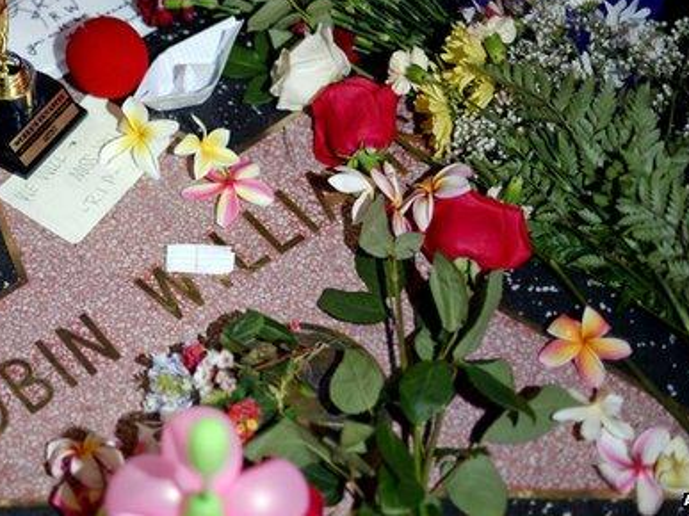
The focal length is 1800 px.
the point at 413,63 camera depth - 1.21m
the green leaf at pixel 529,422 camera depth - 1.09m
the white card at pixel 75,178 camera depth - 1.22m
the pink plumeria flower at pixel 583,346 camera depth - 1.14m
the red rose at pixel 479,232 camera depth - 1.13m
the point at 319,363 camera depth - 1.14m
